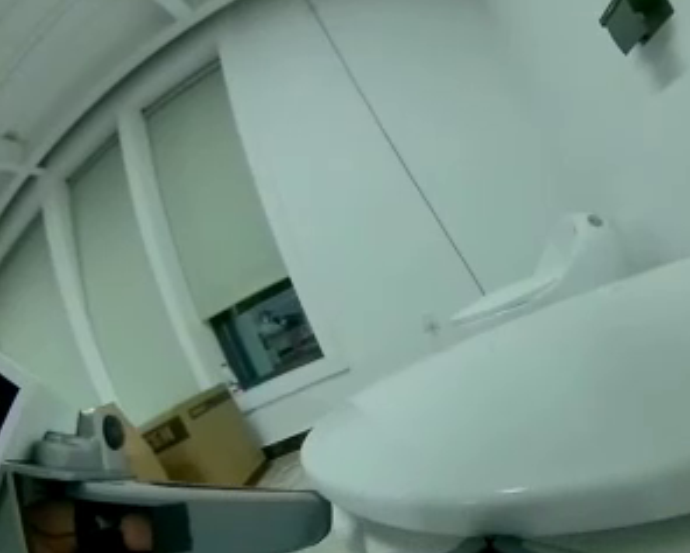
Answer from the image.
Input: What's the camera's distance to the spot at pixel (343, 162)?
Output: 205 cm.
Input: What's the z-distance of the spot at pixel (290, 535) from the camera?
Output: 13 cm.
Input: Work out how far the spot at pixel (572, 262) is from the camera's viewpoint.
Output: 91 cm.
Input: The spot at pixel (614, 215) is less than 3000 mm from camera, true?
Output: Yep.
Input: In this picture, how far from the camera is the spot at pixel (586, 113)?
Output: 116 cm.
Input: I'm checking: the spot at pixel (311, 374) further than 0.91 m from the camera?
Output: Yep.
